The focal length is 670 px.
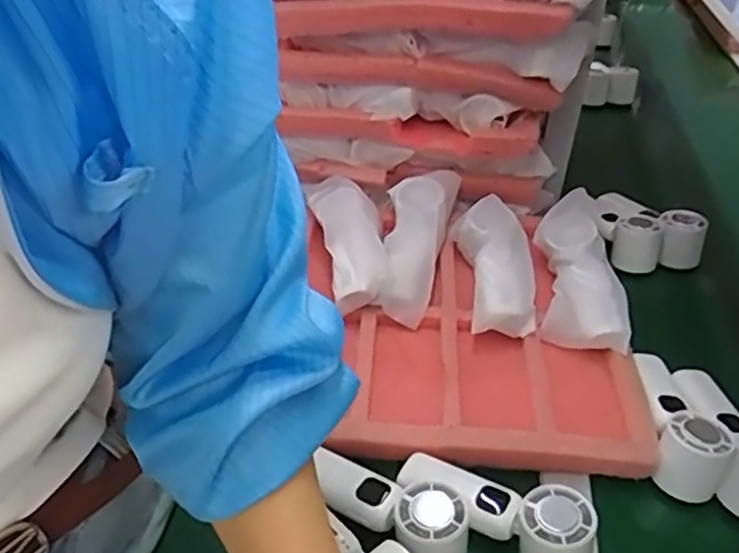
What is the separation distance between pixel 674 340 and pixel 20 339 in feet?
2.77

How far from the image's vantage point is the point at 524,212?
80.4cm

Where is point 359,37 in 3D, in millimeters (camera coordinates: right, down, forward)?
(-11, -262, 737)

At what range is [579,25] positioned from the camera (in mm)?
705

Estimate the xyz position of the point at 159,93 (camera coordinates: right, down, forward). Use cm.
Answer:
(-6.5, -5.7, 21.0)

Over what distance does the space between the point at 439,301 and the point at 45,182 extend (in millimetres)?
523

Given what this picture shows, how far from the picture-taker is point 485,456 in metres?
0.56

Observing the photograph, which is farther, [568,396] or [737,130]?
[737,130]

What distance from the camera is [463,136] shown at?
0.77 metres

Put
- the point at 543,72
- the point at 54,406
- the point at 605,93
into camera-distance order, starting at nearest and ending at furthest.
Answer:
the point at 54,406, the point at 543,72, the point at 605,93

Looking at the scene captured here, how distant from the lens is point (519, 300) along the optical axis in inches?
26.41

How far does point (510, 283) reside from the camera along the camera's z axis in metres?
0.69

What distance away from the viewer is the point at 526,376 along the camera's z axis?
640 millimetres

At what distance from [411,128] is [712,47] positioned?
111.2cm

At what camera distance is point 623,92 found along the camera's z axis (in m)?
1.17

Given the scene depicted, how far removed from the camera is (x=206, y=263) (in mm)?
313

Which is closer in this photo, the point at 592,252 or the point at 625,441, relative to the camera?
the point at 625,441

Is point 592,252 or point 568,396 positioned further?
point 592,252

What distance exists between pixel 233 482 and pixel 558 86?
1.826 feet

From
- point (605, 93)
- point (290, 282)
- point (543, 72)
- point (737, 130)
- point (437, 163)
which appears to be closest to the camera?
point (290, 282)

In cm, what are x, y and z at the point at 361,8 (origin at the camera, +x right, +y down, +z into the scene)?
(-0.8, -28.1, 70.5)

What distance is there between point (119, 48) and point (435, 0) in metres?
0.55

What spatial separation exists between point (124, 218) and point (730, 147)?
1.41 m
